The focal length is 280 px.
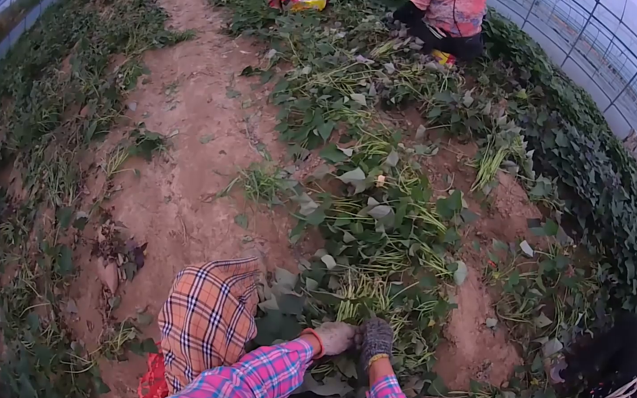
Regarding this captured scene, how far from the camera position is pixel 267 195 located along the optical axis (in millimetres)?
941

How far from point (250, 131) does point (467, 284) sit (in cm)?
103.5

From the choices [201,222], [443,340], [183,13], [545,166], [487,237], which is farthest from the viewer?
[183,13]

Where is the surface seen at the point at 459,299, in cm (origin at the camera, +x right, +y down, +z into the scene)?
(42.8, 31.3, 72.7)

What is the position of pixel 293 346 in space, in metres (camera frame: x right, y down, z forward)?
(-0.053, 0.260, 0.438)

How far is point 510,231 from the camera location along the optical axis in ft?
2.977

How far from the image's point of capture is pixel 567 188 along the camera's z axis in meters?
0.987

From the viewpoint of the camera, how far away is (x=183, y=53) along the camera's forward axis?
4.511ft

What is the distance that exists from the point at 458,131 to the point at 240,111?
3.253 feet

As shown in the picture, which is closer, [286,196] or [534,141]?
[286,196]

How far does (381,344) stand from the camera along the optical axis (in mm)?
462

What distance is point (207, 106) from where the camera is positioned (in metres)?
1.154

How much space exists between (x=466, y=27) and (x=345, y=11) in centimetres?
82.0

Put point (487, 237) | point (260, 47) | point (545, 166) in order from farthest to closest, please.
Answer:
point (260, 47) → point (545, 166) → point (487, 237)

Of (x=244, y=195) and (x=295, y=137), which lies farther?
(x=295, y=137)

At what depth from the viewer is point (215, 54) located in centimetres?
147.2

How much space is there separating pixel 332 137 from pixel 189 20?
5.852ft

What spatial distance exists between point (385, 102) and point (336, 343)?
44.70 inches

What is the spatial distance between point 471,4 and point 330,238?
1.432 meters

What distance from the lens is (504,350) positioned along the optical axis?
2.138ft

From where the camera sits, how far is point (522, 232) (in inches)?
34.78

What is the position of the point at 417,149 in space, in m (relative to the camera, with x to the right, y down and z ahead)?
(0.358, -0.185, 0.948)

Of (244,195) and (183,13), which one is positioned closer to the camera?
(244,195)
